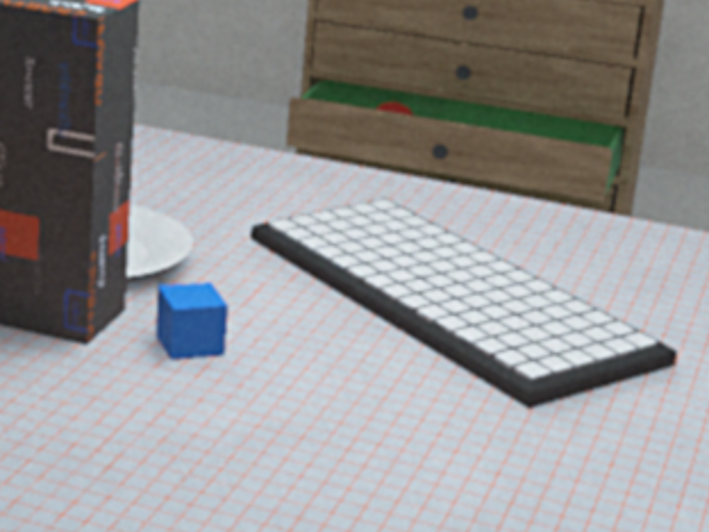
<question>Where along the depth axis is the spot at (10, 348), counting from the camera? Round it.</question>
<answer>108cm</answer>
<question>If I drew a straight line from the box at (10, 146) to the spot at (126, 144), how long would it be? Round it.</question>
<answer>8cm</answer>
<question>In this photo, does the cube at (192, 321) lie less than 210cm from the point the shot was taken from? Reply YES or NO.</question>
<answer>YES</answer>
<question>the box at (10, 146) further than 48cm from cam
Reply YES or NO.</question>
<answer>YES</answer>
